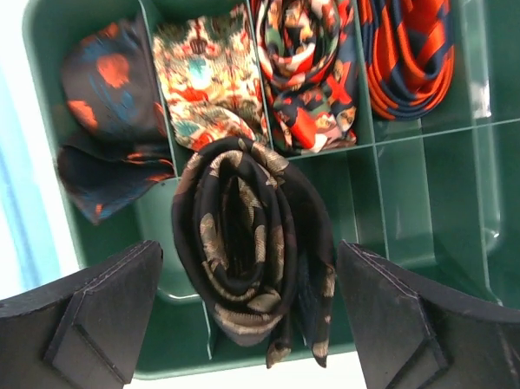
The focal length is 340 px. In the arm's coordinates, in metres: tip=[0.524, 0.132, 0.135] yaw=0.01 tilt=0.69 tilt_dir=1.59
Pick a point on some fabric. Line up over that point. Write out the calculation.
Fabric: pixel (253, 234)
Where the gripper would land: (242, 214)
Error right in the image ≈ 0.005 m
Error up in the image ≈ -0.008 m
Image right, in the arm's axes = (cos(yaw), sin(yaw)) = (cos(0.01), sin(0.01)) = (1.000, 0.010)
Image up, in the arm's axes = (-sin(yaw), cos(yaw)) = (-0.010, 1.000)
Move = error right × image right + error up × image up = 0.005 × (1.000, 0.010) + (-0.008) × (-0.010, 1.000) = (0.005, -0.008) m
New position = tip + move = (0.524, 0.132) + (0.005, -0.008) = (0.529, 0.124) m
Length of the move = √(0.005² + (-0.008)²) = 0.009 m
Lined up to begin with (within 0.02 m)? 0.009 < 0.02, so yes
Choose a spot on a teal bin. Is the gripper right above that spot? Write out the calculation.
Teal bin: pixel (428, 192)
Where the gripper would land: (242, 214)
Error right in the image ≈ 0.147 m
Error up in the image ≈ -0.010 m (measured parallel to the ground, though from here the point appears above the landing spot)
Image right, in the arm's axes = (cos(yaw), sin(yaw)) = (cos(0.01), sin(0.01)) = (1.000, 0.010)
Image up, in the arm's axes = (-sin(yaw), cos(yaw)) = (-0.010, 1.000)
Move = error right × image right + error up × image up = 0.147 × (1.000, 0.010) + (-0.010) × (-0.010, 1.000) = (0.147, -0.009) m
New position = tip + move = (0.524, 0.132) + (0.147, -0.009) = (0.671, 0.123) m
Length of the move = √(0.147² + (-0.009)²) = 0.147 m
Lined up (within 0.02 m)? 0.147 ≥ 0.02, so no
